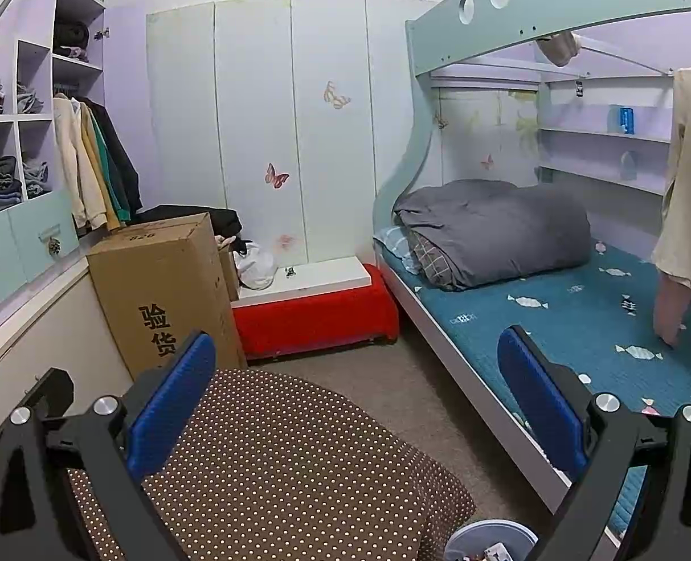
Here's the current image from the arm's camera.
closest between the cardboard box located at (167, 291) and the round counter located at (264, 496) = round counter
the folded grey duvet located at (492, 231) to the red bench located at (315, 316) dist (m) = 0.89
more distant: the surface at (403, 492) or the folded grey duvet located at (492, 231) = folded grey duvet located at (492, 231)
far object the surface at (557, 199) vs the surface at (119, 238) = surface at (557, 199)
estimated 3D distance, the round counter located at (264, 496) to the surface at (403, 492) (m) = 0.17
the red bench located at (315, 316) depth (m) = 1.66
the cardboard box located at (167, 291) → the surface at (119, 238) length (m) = 0.31
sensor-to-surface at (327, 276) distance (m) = 1.75
